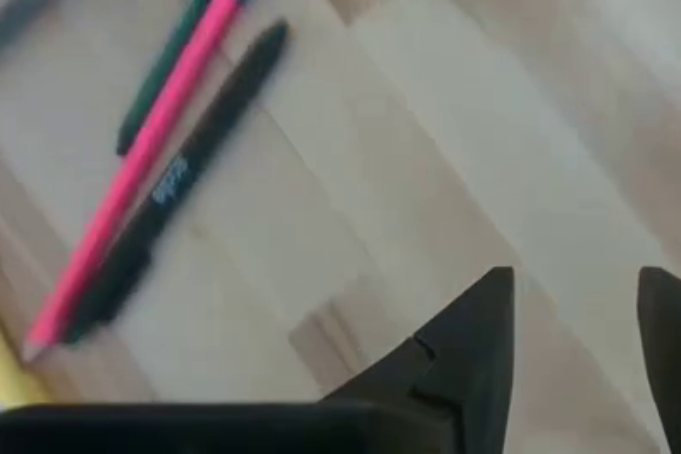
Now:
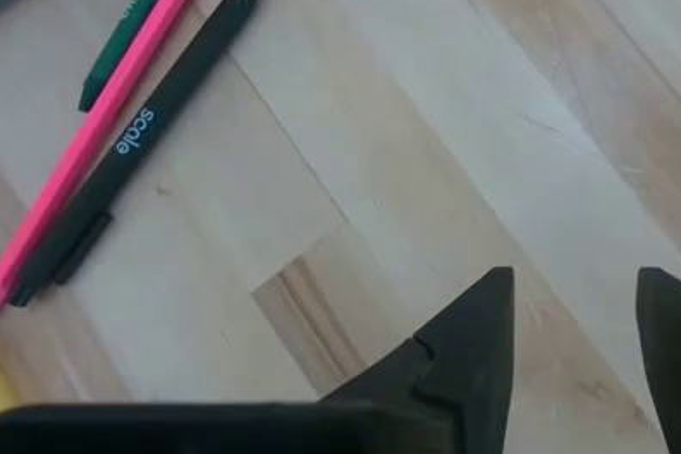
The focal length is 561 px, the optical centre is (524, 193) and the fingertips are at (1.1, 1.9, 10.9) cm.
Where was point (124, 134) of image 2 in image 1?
[160, 183]
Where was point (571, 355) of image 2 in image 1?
[587, 389]
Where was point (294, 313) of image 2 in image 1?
[329, 354]
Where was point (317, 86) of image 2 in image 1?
[342, 131]
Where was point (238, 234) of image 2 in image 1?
[271, 277]
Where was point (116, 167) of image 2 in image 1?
[153, 213]
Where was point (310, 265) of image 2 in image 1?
[340, 306]
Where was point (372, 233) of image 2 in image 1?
[399, 275]
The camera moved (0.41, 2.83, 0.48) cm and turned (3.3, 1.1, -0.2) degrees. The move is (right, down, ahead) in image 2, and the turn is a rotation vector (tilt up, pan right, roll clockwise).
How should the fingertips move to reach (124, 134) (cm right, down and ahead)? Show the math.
Match in image 1: (160, 183)
Lens distortion: small
Without the rotation = (160, 183) rotated by (-3.3, -1.1, 0.2) degrees = (144, 214)
Shift in y = 214 - 134 = 80 px
Pixels from centre = 214 - 193 = 21 px
Depth = (focal length × move down - pixels from centre × move ahead) / shift = (561 × 2.83 - 21 × 0.48) / 80 = (1587.63 - 10.08) / 80 = 1577.55 / 80 = 19.7 cm
Right of the camera ≈ -14.2 cm
Down from the camera ≈ -2.1 cm
From the fingertips = (right, down, depth) - fingertips = (-14.2, -2.1, 19.7) - (1.1, 1.9, 10.9) = (-15.3, -4.0, 8.8) cm
Would closing now pinch that exact spot? no
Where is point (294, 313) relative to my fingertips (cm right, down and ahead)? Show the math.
Match in image 1: (329, 354)
Lens distortion: small
Without the rotation = (329, 354) rotated by (-3.3, -1.1, 0.2) degrees = (312, 390)
Shift in y = 390 - 313 = 77 px
Pixels from centre = 390 - 193 = 197 px
Depth = (focal length × move down - pixels from centre × move ahead) / shift = (561 × 2.83 - 197 × 0.48) / 77 = (1587.63 - 94.56) / 77 = 1493.07 / 77 = 19.4 cm
Right of the camera = (x - centre x) × depth / focal length = (294 - 524) × 19.4 / 561 = -8.0 cm
Down from the camera = (y - centre y) × depth / focal length = (313 - 193) × 19.4 / 561 = 4.1 cm
From the fingertips = (right, down, depth) - fingertips = (-8.0, 4.1, 19.4) - (1.1, 1.9, 10.9) = (-9.1, 2.2, 8.5) cm
Would closing now pinch that exact spot? no
